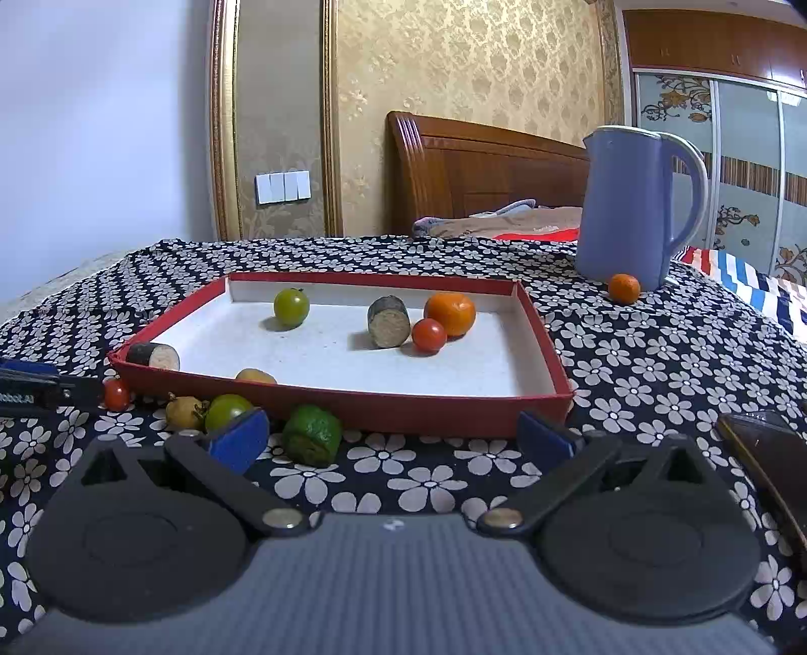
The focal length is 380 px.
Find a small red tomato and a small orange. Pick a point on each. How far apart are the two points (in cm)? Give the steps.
Small red tomato: at (427, 333), depth ≈ 29.2 cm
Small orange: at (452, 310), depth ≈ 30.8 cm
Offset across the image ≈ 2.9 cm
Depth offset = 30.8 − 29.2 = 1.6 cm
Distance = √(offset across the image² + depth offset²) = √(2.9² + 1.6²) = 3.3 cm
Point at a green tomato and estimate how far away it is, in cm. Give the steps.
Position in the image: (292, 306)
Edge pixels: (291, 288), (291, 327)
Span in the image = 327 − 288 = 39 px
Actual span ≈ 3.7 cm
Depth = focal length × actual span ÷ span in the image = 380 × 3.7 ÷ 39 = 36.1 cm
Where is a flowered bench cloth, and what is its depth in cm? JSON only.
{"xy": [656, 367], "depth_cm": 26.5}
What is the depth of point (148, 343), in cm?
24.7
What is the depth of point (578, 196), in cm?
193.9
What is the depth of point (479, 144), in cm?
145.6
